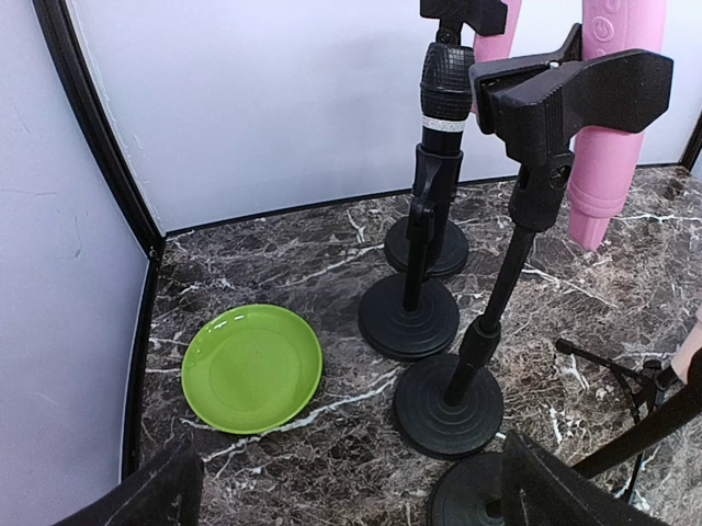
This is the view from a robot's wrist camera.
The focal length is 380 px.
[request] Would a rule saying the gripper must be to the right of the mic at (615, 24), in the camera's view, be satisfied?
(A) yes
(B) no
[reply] (B)
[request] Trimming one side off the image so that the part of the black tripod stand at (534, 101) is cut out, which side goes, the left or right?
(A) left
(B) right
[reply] (B)
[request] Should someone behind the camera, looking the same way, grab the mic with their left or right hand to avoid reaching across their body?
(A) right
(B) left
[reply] (A)
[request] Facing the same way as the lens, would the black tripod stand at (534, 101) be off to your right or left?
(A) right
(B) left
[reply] (A)
